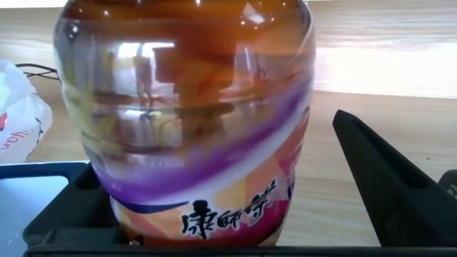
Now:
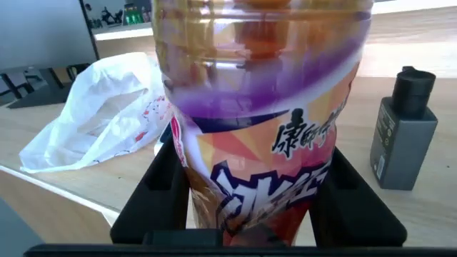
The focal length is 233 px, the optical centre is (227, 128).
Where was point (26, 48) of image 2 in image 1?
out of view
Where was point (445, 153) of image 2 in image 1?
out of view
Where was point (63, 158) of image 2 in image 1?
out of view
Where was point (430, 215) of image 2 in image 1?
out of view
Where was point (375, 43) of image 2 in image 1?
[346, 47]
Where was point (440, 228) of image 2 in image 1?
out of view
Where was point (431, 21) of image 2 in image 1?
[418, 21]
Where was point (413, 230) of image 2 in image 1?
out of view
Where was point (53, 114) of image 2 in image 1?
out of view
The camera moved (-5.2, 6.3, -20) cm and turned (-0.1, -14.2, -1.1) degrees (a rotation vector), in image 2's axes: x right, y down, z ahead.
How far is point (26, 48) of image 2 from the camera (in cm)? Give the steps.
In image 1: out of view, so can't triangulate
Depth ≈ 85.8 cm
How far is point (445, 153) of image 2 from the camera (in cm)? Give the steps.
In image 1: out of view, so can't triangulate
Depth ≈ 31.4 cm
